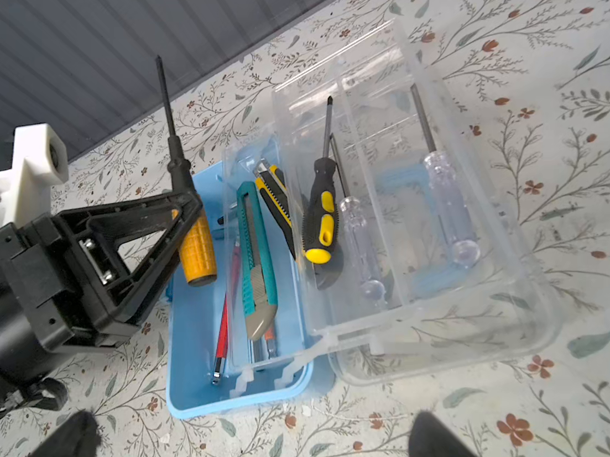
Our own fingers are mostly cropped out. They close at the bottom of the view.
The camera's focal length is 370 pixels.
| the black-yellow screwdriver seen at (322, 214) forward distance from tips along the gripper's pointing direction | 0.18 meters |
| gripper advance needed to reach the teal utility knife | 0.21 meters |
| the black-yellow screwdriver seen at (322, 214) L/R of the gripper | right |
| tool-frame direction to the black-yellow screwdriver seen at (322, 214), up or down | down |
